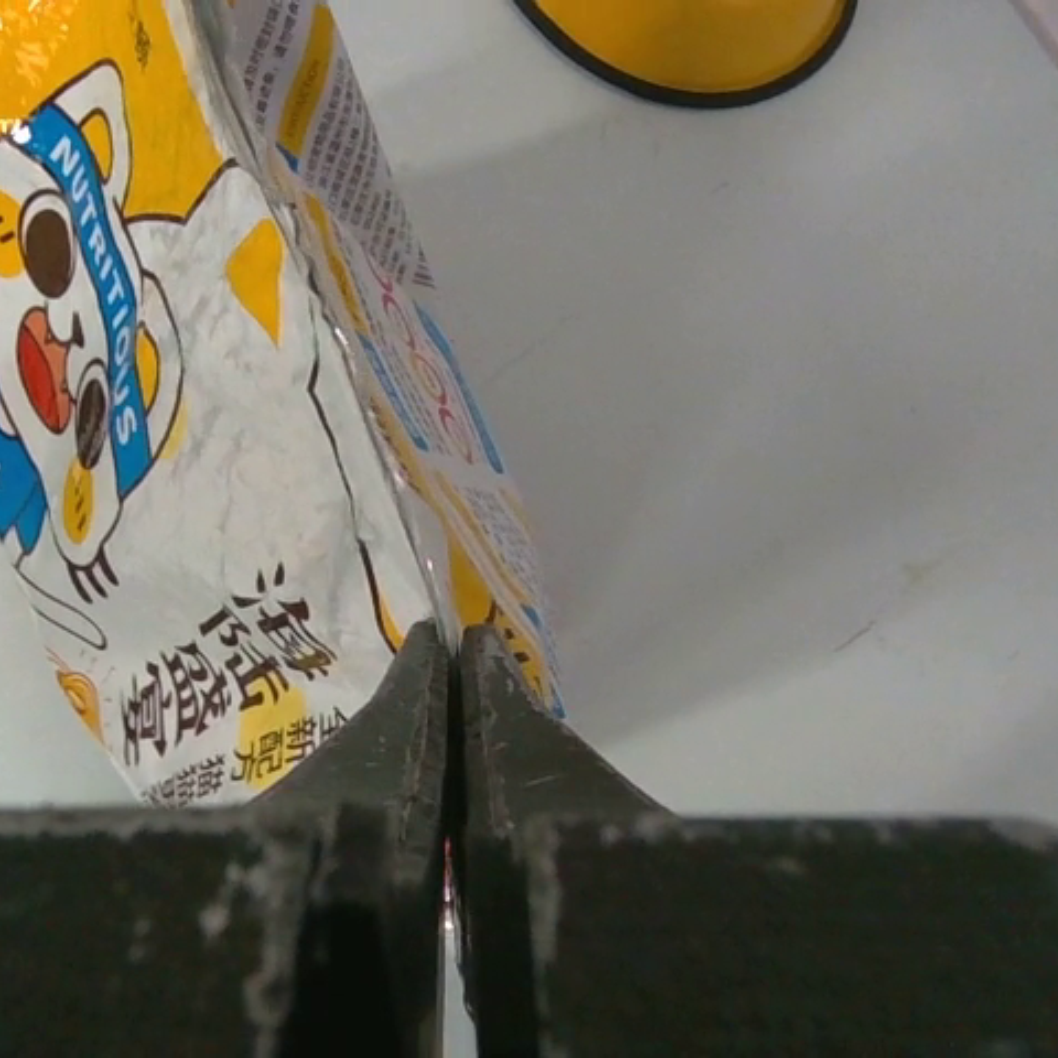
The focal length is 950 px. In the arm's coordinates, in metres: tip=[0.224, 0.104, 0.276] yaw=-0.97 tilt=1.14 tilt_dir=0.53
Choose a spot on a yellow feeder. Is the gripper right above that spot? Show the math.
Yellow feeder: at (695, 54)
Spot straight below the gripper: (368, 727)
Offset right in the image ~ 0.162 m
Offset up in the image ~ 0.341 m
Image right, in the arm's axes = (cos(yaw), sin(yaw)) = (cos(-0.97), sin(-0.97)) = (0.565, -0.825)
Image up, in the arm's axes = (-sin(yaw), cos(yaw)) = (0.825, 0.565)
Move = offset right * image right + offset up * image up = 0.162 * (0.565, -0.825) + 0.341 * (0.825, 0.565) = (0.373, 0.059) m
Goal = tip + move = (0.224, 0.104) + (0.373, 0.059) = (0.597, 0.163) m
Length of the move = sqrt(0.373**2 + 0.059**2) = 0.378 m
Lined up (within 0.02 m)? 0.378 >= 0.02, so no
